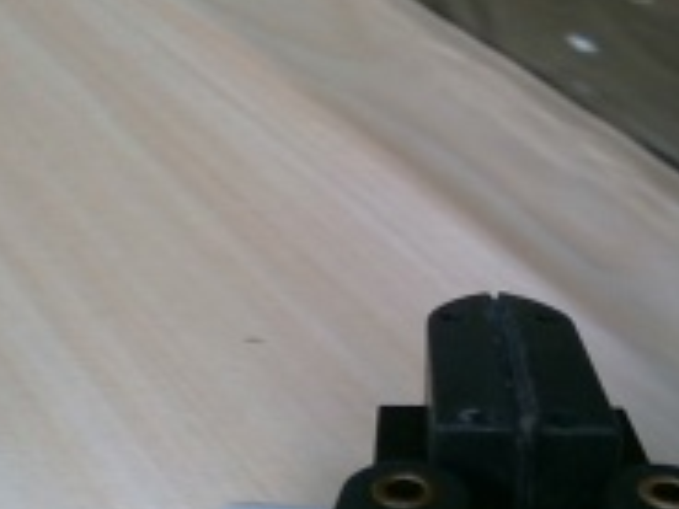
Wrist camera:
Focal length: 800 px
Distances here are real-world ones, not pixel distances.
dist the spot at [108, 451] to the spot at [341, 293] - 5.3 cm
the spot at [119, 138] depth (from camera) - 18.9 cm
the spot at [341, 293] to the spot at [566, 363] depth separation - 7.2 cm
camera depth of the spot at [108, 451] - 15.4 cm
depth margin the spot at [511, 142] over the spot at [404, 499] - 8.9 cm
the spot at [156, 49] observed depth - 19.8 cm
